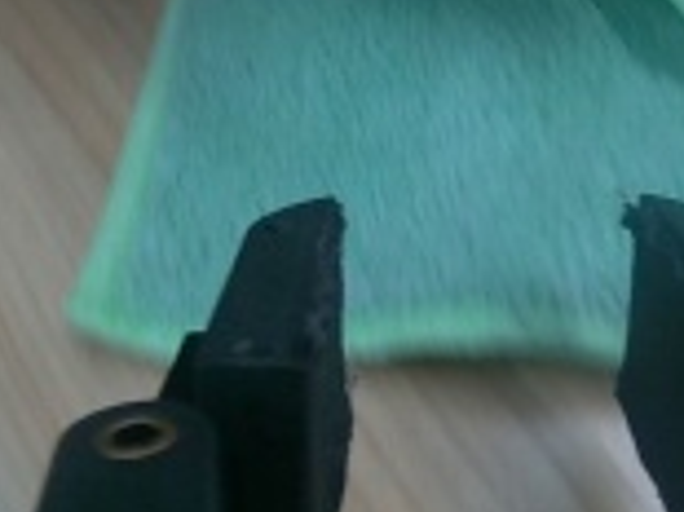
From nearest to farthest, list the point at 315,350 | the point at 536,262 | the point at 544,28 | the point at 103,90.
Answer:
the point at 315,350
the point at 536,262
the point at 544,28
the point at 103,90

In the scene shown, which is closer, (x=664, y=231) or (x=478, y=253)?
(x=664, y=231)

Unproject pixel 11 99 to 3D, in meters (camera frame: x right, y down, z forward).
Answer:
(-0.062, -0.030, 0.184)

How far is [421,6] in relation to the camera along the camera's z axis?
0.550 feet

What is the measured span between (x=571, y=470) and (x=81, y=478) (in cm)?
8.6

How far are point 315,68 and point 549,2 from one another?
0.04 meters

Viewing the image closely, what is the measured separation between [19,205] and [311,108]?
0.05m

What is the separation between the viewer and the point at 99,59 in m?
0.18

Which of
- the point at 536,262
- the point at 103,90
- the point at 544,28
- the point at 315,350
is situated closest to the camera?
the point at 315,350

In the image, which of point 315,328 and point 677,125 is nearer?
point 315,328

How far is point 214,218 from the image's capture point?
160 millimetres

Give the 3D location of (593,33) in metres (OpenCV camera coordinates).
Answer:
(0.040, -0.035, 0.149)

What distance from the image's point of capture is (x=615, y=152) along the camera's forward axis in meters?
0.14

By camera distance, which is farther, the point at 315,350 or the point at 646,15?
the point at 646,15

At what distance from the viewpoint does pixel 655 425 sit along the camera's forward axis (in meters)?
0.09

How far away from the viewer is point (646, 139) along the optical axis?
0.442ft

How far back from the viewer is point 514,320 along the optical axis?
0.426 ft

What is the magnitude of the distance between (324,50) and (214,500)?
0.392 ft

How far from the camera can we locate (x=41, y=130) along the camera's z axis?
7.07 inches

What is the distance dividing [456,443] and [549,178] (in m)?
0.04

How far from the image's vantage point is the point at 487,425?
0.14m

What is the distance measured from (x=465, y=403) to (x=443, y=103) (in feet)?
0.16

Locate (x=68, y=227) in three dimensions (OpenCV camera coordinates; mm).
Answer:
(-47, -5, 168)
